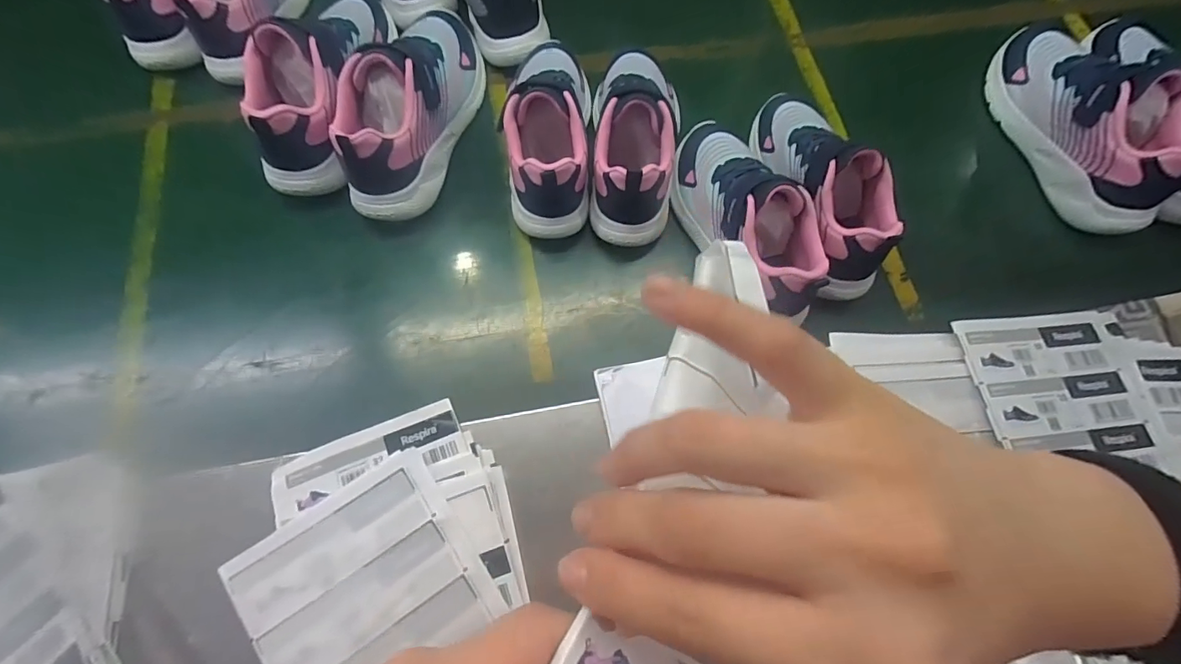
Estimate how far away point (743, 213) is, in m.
0.403
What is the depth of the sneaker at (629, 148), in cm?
47.9
